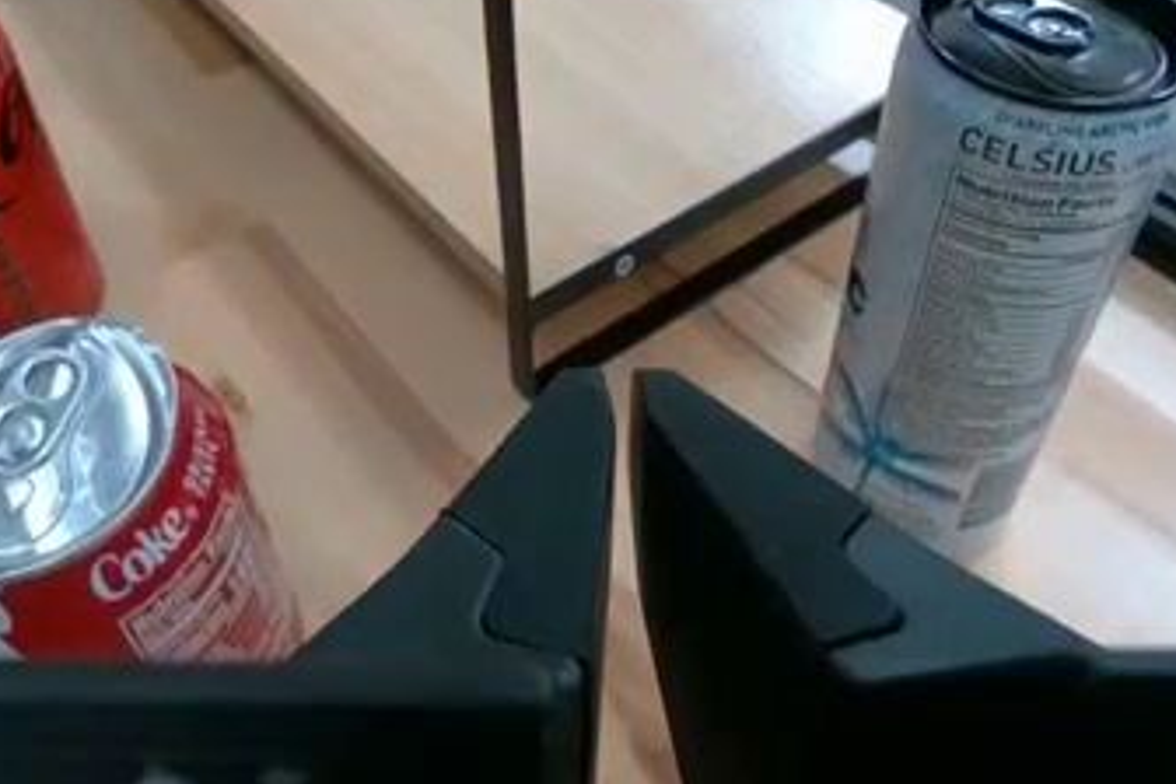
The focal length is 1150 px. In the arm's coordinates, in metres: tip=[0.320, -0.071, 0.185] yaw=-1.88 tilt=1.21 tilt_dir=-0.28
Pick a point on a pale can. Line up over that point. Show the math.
Pale can: at (999, 243)
Where the gripper would land: below the image
Error right in the image ≈ 0.077 m
Error up in the image ≈ 0.099 m
Image right, in the arm's axes = (cos(yaw), sin(yaw)) = (cos(-1.88), sin(-1.88)) = (-0.304, -0.953)
Image up, in the arm's axes = (-sin(yaw), cos(yaw)) = (0.953, -0.304)
Move = error right × image right + error up × image up = 0.077 × (-0.304, -0.953) + 0.099 × (0.953, -0.304) = (0.071, -0.103) m
New position = tip + move = (0.320, -0.071) + (0.071, -0.103) = (0.391, -0.174) m
Distance to move = √(0.071² + (-0.103)²) = 0.125 m
Already lined up (within 0.02 m)? 0.125 ≥ 0.02, so no
